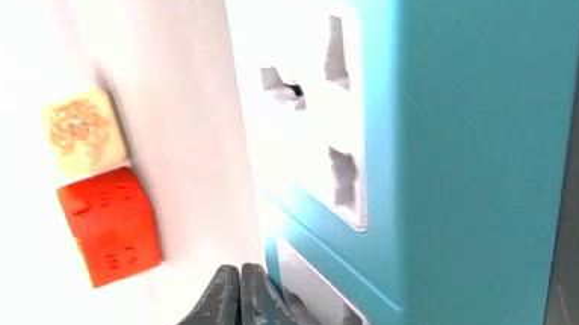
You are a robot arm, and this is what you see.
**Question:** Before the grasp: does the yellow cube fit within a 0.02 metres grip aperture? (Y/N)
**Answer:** N.

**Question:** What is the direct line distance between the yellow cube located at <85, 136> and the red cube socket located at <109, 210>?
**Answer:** 0.06 metres.

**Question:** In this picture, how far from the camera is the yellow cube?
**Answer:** 0.42 metres.

